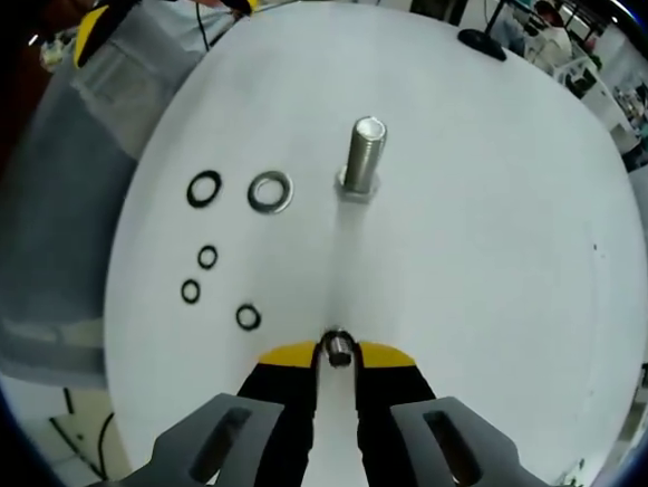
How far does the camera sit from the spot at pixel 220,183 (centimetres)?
17.6 cm
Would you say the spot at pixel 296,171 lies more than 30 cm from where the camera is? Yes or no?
no
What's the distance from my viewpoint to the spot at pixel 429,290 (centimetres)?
15.5 cm
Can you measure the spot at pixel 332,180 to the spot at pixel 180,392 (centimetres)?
21.2 cm
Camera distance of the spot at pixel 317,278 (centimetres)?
15.8 cm
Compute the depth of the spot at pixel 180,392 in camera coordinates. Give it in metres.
0.136 m
